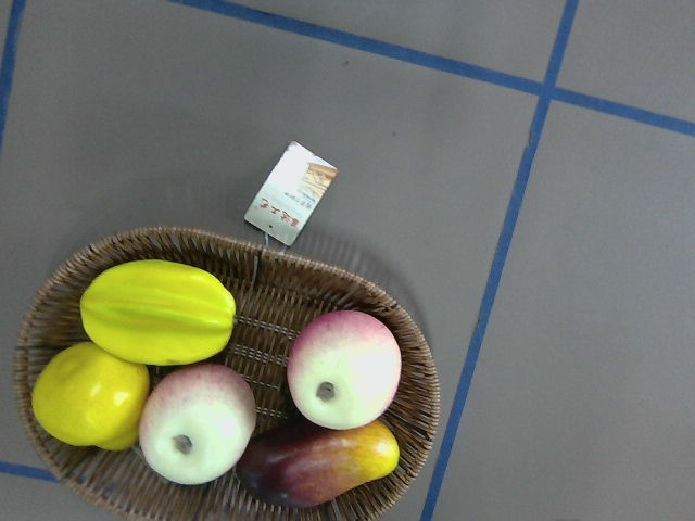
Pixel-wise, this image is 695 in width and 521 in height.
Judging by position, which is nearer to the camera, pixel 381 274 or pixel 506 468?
pixel 381 274

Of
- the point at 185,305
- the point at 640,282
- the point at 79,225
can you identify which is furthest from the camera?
the point at 640,282

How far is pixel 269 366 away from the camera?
0.406 meters

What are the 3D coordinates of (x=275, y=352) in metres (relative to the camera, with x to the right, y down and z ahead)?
(-0.059, 0.075, 0.404)

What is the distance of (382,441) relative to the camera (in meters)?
0.377

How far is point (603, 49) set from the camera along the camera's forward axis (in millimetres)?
392

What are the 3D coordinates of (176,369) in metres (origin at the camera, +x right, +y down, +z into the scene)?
(-0.127, 0.082, 0.370)

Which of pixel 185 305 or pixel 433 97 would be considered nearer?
pixel 185 305

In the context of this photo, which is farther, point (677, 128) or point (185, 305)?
point (677, 128)

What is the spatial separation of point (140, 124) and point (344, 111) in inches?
6.14

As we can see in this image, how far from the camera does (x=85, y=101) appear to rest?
37.8cm

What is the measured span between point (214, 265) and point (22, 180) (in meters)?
0.162

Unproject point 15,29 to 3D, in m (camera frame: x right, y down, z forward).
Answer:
(-0.246, -0.169, 0.368)

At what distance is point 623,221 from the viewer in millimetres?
413

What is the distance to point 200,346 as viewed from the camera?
346mm

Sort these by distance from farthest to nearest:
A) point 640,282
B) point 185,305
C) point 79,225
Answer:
1. point 640,282
2. point 79,225
3. point 185,305

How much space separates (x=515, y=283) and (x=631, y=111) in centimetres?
16.5

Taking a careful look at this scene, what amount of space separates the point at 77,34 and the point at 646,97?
44.1 cm

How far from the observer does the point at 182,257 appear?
377 millimetres

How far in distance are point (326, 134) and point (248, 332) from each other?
0.169 meters

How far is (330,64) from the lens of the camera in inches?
15.09

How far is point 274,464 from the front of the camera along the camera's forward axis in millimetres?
364

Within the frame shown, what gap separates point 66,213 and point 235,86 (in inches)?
6.43
